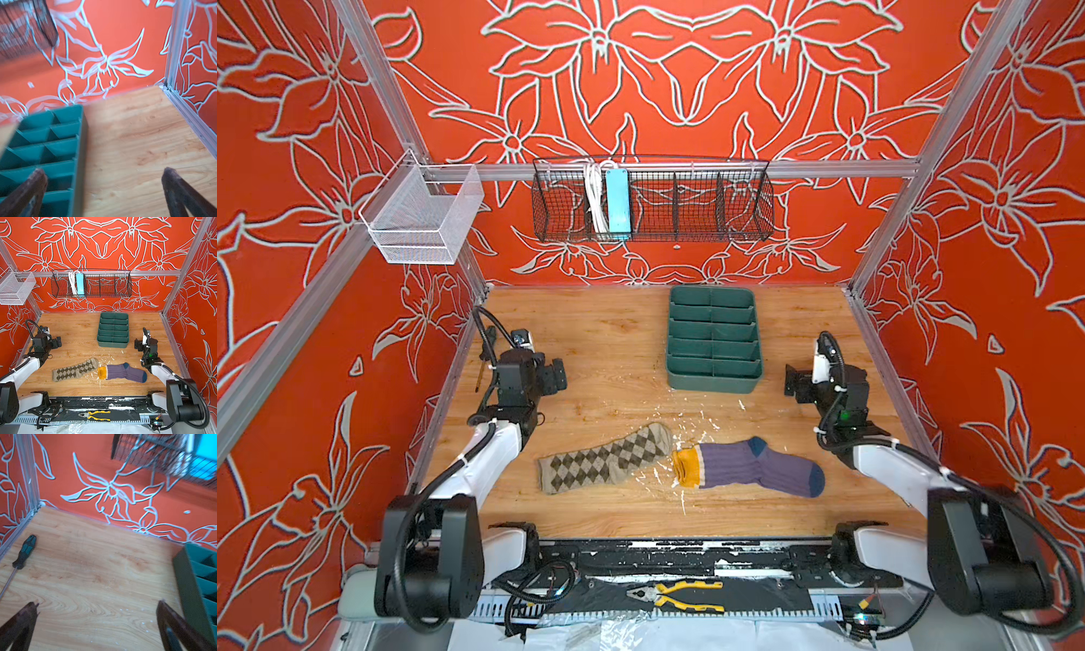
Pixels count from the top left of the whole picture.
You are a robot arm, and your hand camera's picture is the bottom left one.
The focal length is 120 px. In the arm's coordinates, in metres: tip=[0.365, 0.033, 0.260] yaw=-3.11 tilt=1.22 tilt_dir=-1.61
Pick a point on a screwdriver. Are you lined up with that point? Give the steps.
Screwdriver: pixel (19, 561)
Going straight down, the gripper lands at: (71, 642)
Offset right in the picture ~ -0.163 m
Offset up in the picture ~ 0.162 m
Picture right, in the arm's axes = (cos(yaw), sin(yaw)) = (cos(-3.11), sin(-3.11)) = (-1.000, -0.032)
Picture up, in the arm's axes = (-sin(yaw), cos(yaw)) = (0.032, -1.000)
Move = offset right * picture right + offset up * picture up = -0.163 * (-1.000, -0.032) + 0.162 * (0.032, -1.000) = (0.168, -0.157) m
Target = tip + move = (0.365, 0.033) + (0.168, -0.157) = (0.533, -0.124) m
Length of the move = sqrt(0.168**2 + (-0.157)**2) = 0.230 m
Lined up (within 0.02 m)? 0.230 >= 0.02, so no
